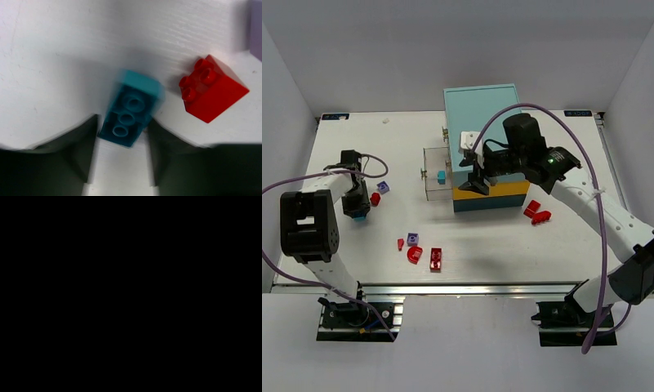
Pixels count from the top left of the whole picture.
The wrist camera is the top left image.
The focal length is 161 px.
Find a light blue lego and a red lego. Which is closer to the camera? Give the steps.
Light blue lego: at (131, 109), depth ≈ 12.2 cm
Red lego: at (213, 95), depth ≈ 9.3 cm
Compare the depths: 9.3 < 12.2
Closer to the camera: red lego
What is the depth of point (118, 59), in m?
0.121
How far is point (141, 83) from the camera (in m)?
0.116
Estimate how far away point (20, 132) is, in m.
0.192
